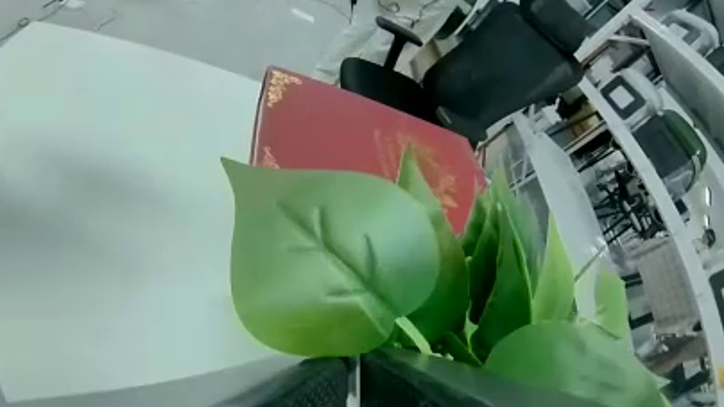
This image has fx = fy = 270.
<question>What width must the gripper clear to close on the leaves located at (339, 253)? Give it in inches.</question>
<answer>3.1 inches</answer>
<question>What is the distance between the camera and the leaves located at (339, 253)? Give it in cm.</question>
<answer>9.3 centimeters</answer>
